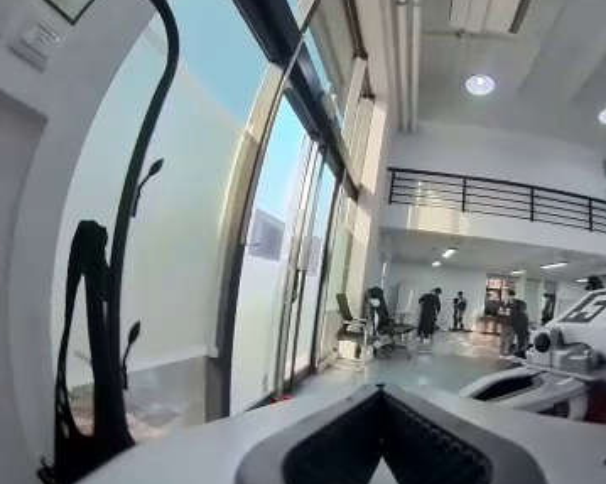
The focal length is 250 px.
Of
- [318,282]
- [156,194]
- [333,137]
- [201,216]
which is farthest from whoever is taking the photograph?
[318,282]

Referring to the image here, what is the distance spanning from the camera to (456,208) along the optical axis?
14.853 ft

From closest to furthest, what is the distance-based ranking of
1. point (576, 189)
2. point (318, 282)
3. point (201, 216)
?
point (201, 216), point (318, 282), point (576, 189)

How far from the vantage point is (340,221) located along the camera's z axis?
11.533 feet

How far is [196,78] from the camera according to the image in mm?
1160

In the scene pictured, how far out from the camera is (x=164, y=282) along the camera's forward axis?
114.7 centimetres

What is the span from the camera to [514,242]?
12.977ft

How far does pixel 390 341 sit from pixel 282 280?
2923 mm

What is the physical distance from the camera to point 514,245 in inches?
159.81

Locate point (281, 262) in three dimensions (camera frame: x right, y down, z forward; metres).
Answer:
(-0.178, 0.160, 2.087)

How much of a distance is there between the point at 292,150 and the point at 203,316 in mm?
1433

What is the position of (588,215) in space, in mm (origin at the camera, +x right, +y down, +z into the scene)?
(6085, -779, 3365)

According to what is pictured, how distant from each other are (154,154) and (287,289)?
1.417m

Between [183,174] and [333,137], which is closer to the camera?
[183,174]

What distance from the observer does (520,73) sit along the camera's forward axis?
355.6 cm

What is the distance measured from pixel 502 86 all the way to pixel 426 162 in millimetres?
2600

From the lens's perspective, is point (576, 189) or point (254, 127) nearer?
point (254, 127)

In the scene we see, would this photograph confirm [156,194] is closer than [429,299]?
Yes

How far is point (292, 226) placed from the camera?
2216mm

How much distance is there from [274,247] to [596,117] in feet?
27.194

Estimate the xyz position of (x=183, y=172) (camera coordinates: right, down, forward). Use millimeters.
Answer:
(-566, -321, 1199)

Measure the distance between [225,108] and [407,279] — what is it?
5755 mm

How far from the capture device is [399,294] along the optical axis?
19.493ft
